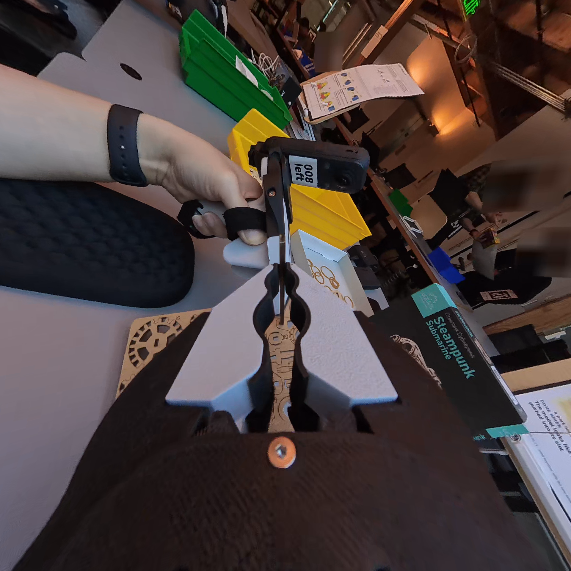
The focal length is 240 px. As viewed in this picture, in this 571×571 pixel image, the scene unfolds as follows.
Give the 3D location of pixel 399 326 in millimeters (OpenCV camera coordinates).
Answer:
(185, 66, 387)

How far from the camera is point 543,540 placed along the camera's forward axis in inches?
91.78

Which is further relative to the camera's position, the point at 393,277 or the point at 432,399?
the point at 393,277

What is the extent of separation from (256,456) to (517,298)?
10.826ft

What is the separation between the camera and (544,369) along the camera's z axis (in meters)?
0.351

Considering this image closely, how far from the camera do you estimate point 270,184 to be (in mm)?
201

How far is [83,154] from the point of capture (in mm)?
203

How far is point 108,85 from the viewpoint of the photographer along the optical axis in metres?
0.376

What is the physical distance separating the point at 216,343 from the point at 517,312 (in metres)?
3.151

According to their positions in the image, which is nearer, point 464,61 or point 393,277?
point 393,277

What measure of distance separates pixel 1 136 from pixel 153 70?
0.486 meters

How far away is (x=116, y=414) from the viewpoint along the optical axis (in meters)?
0.061

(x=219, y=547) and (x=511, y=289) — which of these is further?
(x=511, y=289)

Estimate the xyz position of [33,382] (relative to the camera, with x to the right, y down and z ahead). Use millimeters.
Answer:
(-166, 64, 158)

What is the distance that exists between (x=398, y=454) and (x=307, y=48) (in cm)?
562.5

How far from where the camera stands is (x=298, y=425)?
182 millimetres

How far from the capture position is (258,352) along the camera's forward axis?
0.078m
